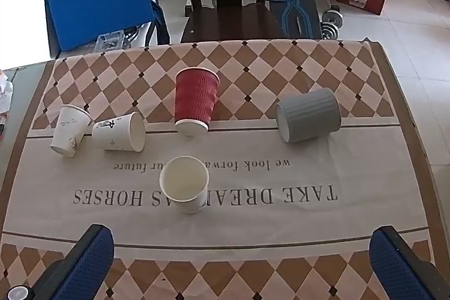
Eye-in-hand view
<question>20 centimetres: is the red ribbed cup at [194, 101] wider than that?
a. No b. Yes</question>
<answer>a. No</answer>
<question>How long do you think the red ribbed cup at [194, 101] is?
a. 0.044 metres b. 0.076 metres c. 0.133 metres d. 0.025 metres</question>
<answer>c. 0.133 metres</answer>
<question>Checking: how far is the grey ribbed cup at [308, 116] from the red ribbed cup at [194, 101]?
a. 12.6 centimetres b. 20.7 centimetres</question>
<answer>b. 20.7 centimetres</answer>
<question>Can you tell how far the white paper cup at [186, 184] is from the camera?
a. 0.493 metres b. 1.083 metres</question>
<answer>a. 0.493 metres</answer>
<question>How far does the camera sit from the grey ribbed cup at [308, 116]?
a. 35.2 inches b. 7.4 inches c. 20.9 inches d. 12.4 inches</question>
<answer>c. 20.9 inches</answer>
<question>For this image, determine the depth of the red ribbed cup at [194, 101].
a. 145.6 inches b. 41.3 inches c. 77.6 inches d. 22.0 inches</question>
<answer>d. 22.0 inches</answer>
